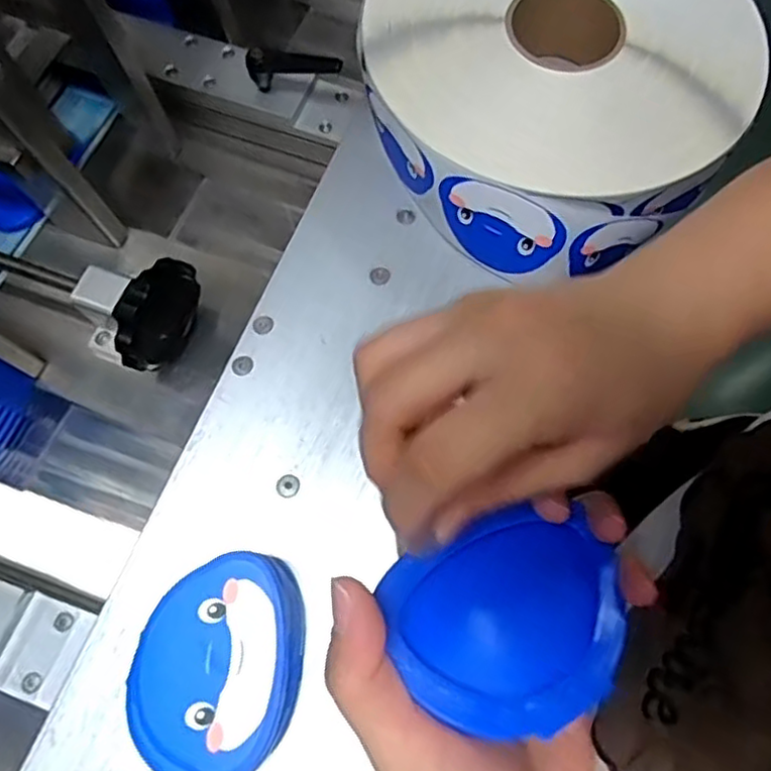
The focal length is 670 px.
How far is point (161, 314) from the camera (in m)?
0.43
